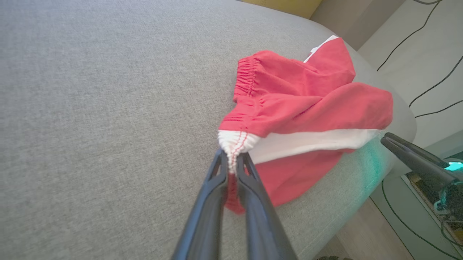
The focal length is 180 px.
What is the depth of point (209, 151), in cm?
15.9
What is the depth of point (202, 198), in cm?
7.1
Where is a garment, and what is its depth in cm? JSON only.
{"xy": [306, 116], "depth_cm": 15.3}
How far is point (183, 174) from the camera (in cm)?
14.1
